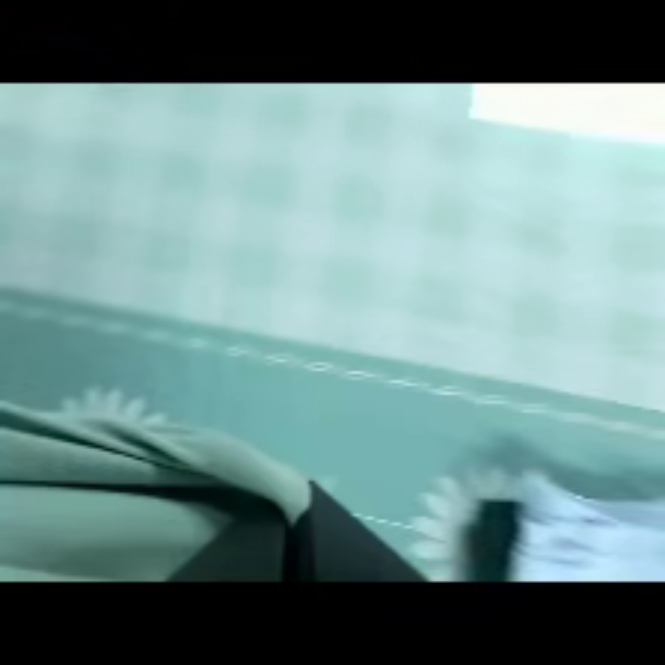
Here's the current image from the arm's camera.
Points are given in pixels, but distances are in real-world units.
* **the spot at column 348, row 378 / the spot at column 553, row 345 distance:** 175 mm.
* **depth to the spot at column 553, row 173:** 606 mm.
* **distance from the spot at column 280, row 313 to the spot at column 123, row 111:** 238 mm.
* **measured distance the spot at column 553, row 173 to the spot at column 613, row 256:** 91 mm.
* **camera range to the spot at column 123, row 111:** 620 mm.
* **the spot at column 280, row 313 z-depth:** 584 mm.
